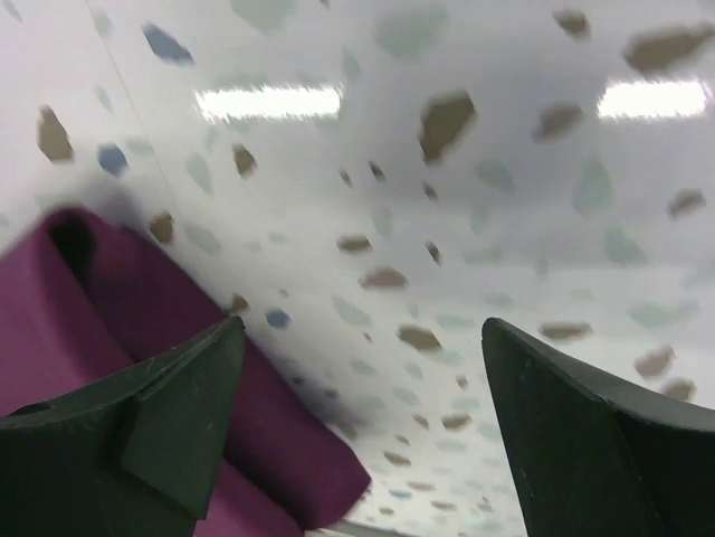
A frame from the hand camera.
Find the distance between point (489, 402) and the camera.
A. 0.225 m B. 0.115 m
A.
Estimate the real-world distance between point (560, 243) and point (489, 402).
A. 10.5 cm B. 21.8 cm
A.
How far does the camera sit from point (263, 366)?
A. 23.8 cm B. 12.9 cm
A.
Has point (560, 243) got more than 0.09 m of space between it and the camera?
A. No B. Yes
B.
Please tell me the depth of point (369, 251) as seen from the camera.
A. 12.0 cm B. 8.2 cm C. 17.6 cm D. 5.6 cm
C.
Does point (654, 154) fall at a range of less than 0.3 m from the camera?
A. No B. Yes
B.
